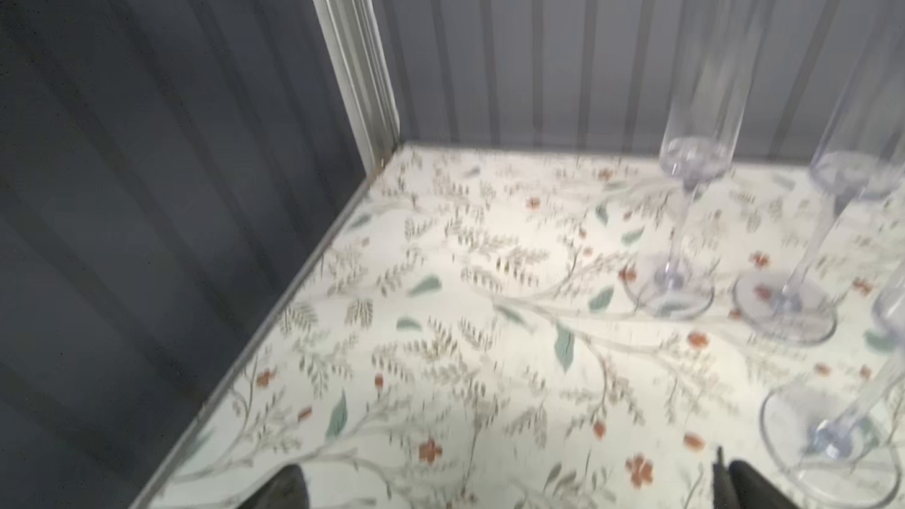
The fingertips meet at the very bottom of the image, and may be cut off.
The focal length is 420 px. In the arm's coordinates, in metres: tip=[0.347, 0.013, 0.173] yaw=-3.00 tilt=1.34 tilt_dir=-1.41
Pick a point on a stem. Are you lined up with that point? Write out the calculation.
Stem: at (832, 437)
Where the gripper would land, going straight down: below the picture
Gap right in the picture ≈ 0.189 m
Gap up in the picture ≈ 0.084 m
Picture right, in the arm's axes = (cos(yaw), sin(yaw)) = (cos(-3.00), sin(-3.00)) = (-0.990, -0.141)
Picture up, in the arm's axes = (-sin(yaw), cos(yaw)) = (0.141, -0.990)
Move = gap right * picture right + gap up * picture up = 0.189 * (-0.990, -0.141) + 0.084 * (0.141, -0.990) = (-0.175, -0.110) m
Target = tip + move = (0.347, 0.013) + (-0.175, -0.110) = (0.172, -0.097) m
Distance to move = sqrt((-0.175)^2 + (-0.110)^2) = 0.207 m
Lined up (within 0.02 m)? 0.207 >= 0.02, so no
